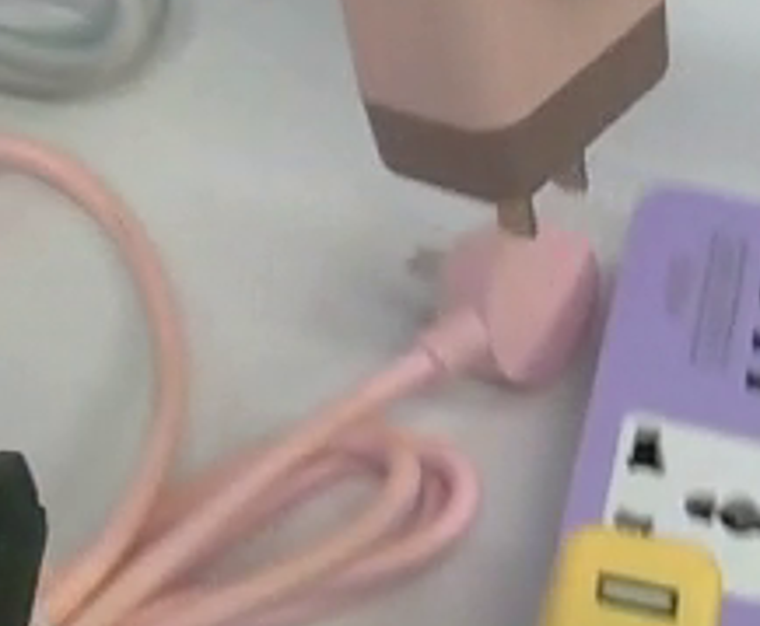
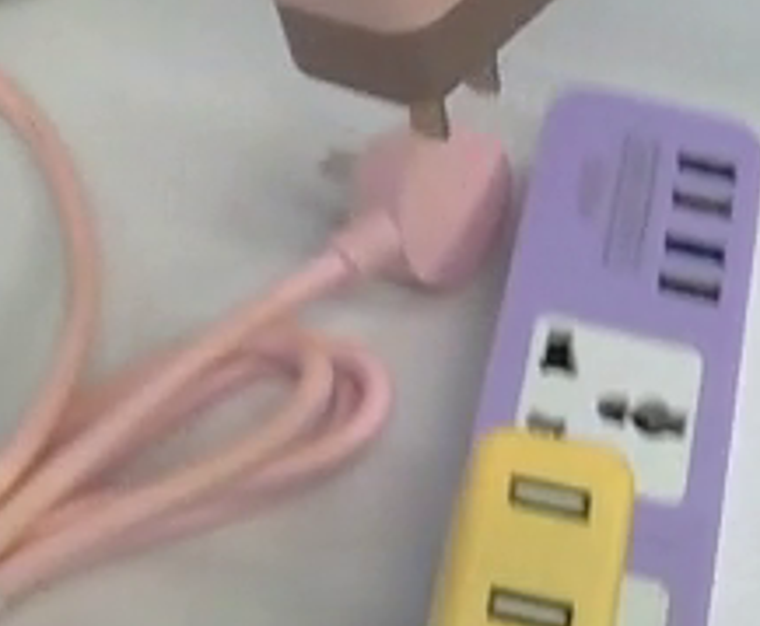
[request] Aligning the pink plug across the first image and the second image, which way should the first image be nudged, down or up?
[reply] Up
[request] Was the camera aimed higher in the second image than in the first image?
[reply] No
